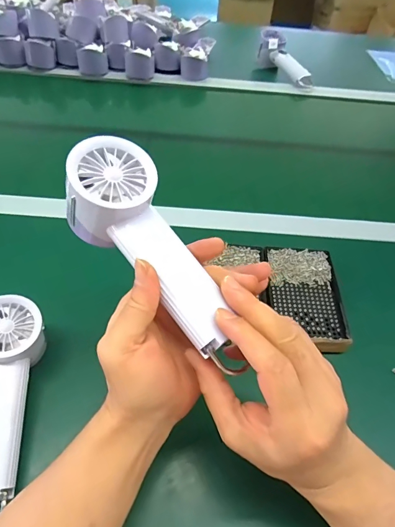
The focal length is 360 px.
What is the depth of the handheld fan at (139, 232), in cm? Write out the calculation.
Edge pixels: (102, 135), (228, 375)
Actual size ≈ 20.2 cm
Size in the image = √((228 - 102)² + (375 - 135)²) = 271 px
Distance = focal length × actual size / size in the image = 360 × 20.2 / 271 = 26.8 cm
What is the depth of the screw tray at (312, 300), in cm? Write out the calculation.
Edge pixels: (296, 249), (322, 353)
Actual size ≈ 13.4 cm
Size in the image = √((322 - 296)² + (353 - 249)²) = 107 px
Distance = focal length × actual size / size in the image = 360 × 13.4 / 107 = 45.1 cm
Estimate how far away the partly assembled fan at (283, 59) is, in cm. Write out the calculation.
Edge pixels: (263, 29), (305, 88)
Actual size ≈ 17.6 cm
Size in the image = √((305 - 263)² + (88 - 29)²) = 72 px
Distance = focal length × actual size / size in the image = 360 × 17.6 / 72 = 88.0 cm
